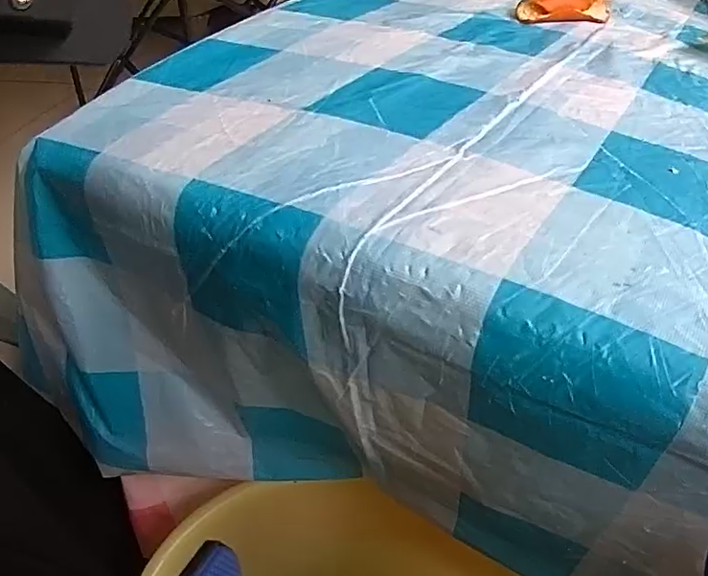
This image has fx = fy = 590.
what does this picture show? a table covered with a blue and white checked plastic tablecloth, with an orange item on top and a yellow tub below.
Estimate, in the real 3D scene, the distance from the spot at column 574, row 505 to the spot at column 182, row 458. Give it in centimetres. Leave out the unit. 19.2
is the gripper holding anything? no gripper can be clearly seen in this photo, so nothing is visibly being held.
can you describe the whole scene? a table is draped in a shiny, creased plastic cloth with teal, pale blue and whitish checks. a curled orange piece that looks like peel sits near the far edge of the view. below the table's near side there's a yellow tub with something dark blue in it, and some dark thin legs stand in the background.
